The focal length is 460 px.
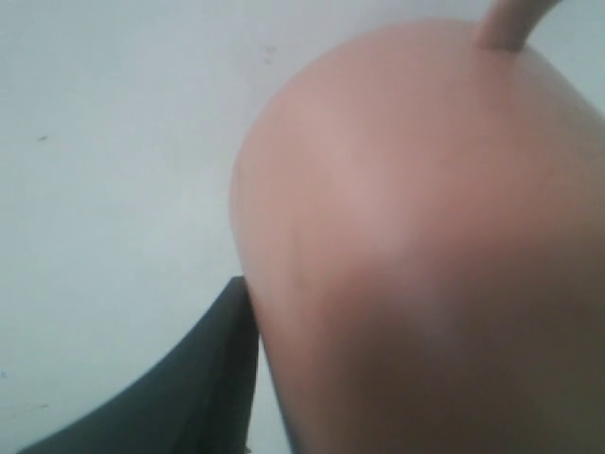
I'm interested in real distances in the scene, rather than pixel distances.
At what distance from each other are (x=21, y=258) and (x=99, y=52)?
66 millimetres

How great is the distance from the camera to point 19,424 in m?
0.180

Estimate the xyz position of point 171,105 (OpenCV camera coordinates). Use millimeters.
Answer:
(-31, -25, 113)

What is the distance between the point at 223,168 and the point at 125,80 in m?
0.032

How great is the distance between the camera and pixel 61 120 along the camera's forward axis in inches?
4.37

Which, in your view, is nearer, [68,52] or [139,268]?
[68,52]

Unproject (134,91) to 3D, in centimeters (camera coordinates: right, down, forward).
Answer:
(-3.9, -2.7, 10.9)

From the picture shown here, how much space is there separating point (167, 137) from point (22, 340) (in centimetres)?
8.9

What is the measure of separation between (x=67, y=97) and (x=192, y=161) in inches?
1.25

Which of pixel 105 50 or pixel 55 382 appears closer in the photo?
pixel 105 50

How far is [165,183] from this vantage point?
0.411ft

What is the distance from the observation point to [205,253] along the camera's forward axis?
0.466 feet

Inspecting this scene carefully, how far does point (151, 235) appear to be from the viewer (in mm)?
135

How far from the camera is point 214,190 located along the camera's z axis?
0.129 metres

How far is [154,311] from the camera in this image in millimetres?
154

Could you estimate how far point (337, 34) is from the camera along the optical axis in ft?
0.357

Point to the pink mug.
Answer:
(425, 237)

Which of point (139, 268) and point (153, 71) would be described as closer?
point (153, 71)
